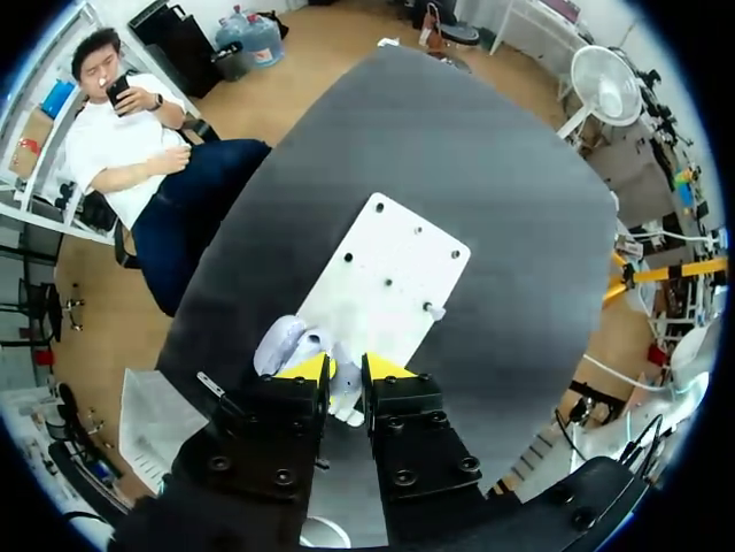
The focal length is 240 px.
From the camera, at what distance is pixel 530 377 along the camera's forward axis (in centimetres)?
28.7

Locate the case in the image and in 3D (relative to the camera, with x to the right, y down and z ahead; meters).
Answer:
[281,343], at (-0.045, 0.046, 0.141)

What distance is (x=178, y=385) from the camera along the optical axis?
322 mm

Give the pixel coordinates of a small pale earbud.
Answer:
[342, 400]

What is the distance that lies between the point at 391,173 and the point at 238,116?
1.489 metres

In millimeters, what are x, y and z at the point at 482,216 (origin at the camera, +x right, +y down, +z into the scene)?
(191, -76, 320)

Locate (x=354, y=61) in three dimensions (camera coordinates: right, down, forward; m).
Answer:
(0.001, -1.425, 1.229)

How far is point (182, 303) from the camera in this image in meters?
0.339

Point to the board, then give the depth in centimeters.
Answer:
(396, 270), 31.3 centimeters

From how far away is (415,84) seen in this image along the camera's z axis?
13.99 inches

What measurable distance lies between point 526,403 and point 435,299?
257mm

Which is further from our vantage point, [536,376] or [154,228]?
[154,228]

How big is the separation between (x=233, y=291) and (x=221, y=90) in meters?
1.910

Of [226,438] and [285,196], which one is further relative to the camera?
[285,196]

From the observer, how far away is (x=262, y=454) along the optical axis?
0.186 ft

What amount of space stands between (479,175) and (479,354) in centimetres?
27.2

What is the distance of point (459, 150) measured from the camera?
0.334m

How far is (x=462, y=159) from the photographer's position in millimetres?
332

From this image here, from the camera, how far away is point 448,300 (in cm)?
31.0

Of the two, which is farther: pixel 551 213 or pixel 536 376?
pixel 551 213
